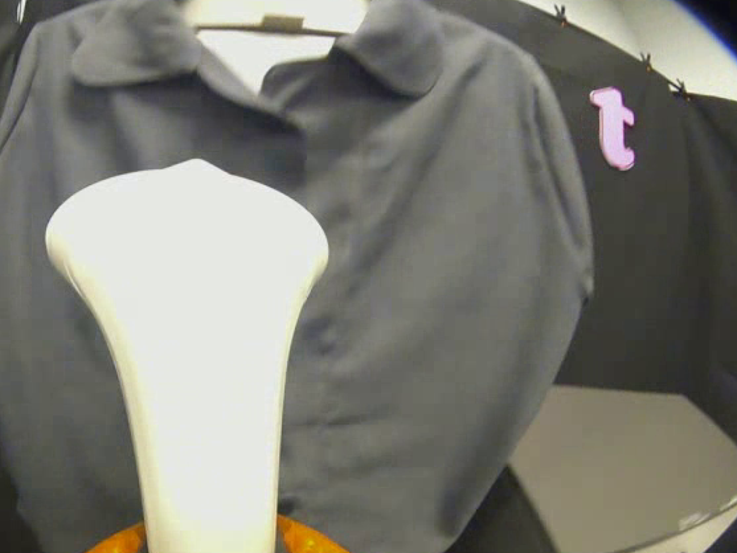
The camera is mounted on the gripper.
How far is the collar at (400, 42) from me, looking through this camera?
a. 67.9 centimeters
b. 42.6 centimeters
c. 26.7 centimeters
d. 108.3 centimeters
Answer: c. 26.7 centimeters
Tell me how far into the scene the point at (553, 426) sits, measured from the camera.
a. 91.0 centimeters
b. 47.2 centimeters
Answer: b. 47.2 centimeters
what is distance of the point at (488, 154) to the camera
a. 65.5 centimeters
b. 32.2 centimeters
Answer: b. 32.2 centimeters
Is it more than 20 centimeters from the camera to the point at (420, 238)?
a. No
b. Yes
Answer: b. Yes
